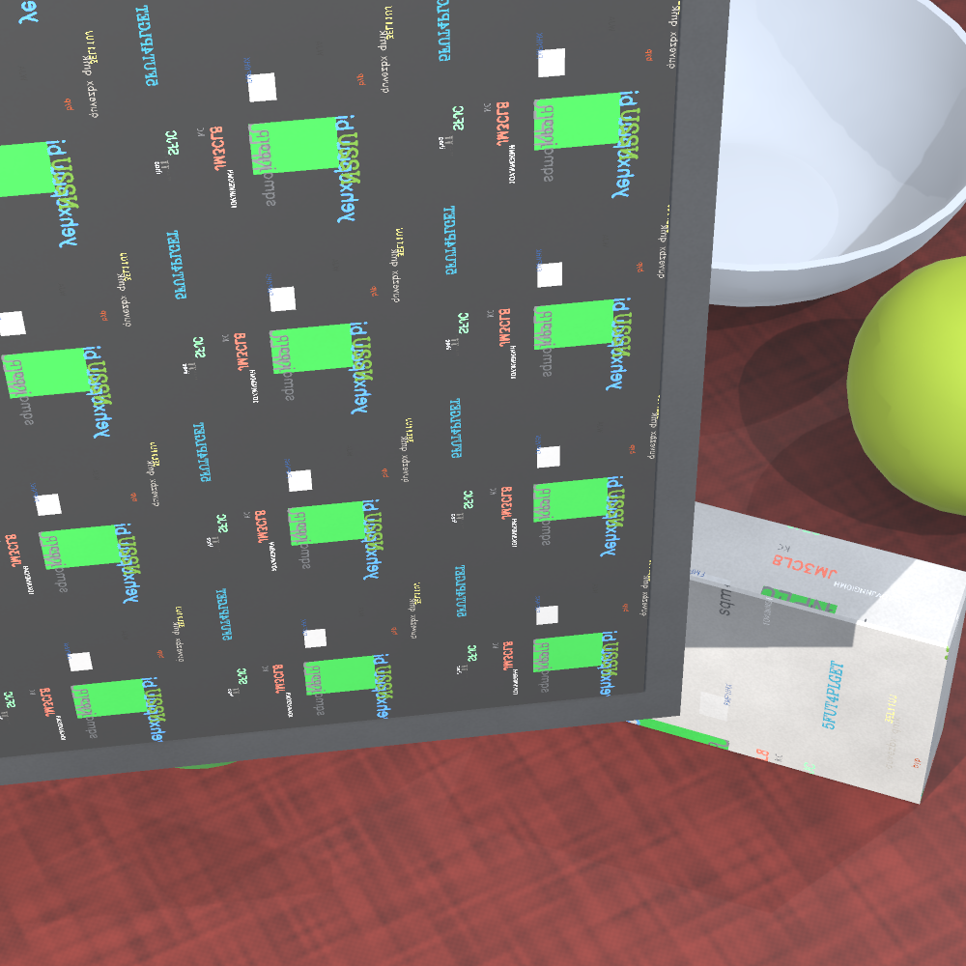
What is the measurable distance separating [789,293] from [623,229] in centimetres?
32.4

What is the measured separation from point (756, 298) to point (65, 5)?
40.4 cm

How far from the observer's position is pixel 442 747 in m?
0.738

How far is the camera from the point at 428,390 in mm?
519

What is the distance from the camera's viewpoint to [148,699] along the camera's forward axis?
580 mm

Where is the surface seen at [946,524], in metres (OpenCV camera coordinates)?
(0.140, 0.012, 0.792)

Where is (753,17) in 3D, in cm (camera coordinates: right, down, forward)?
(9.4, -16.1, 90.9)

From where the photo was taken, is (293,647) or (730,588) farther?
(730,588)

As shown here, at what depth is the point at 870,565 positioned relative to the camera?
0.689 metres

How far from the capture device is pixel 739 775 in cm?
73.0

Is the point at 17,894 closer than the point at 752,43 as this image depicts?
Yes

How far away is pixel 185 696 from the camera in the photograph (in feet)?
1.906

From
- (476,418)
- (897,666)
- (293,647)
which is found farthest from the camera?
(897,666)

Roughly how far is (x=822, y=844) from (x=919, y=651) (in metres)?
0.070

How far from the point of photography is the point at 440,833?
0.719m

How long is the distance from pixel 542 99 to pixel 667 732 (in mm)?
308

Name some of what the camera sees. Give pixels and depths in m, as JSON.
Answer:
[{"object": "box", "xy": [816, 652], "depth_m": 0.691}]

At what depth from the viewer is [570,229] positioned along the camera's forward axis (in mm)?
491
